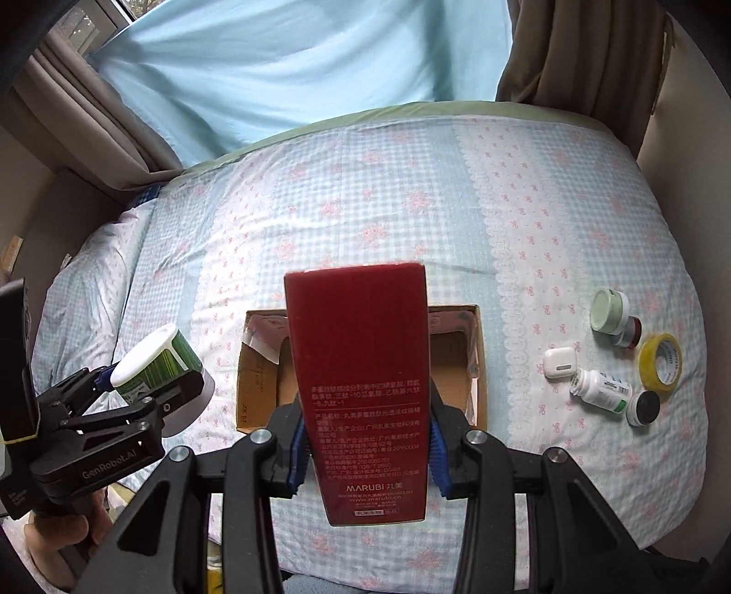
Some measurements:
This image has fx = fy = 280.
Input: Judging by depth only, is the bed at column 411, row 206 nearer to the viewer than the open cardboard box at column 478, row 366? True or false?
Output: False
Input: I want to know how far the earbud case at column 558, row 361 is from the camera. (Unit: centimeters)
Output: Estimated at 33.2 cm.
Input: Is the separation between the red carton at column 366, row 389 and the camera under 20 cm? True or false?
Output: True
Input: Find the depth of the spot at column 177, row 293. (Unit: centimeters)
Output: 57.3 cm from the camera.
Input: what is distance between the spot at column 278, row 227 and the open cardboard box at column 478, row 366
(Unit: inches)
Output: Around 18.0 in.
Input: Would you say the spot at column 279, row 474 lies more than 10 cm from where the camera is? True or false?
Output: False
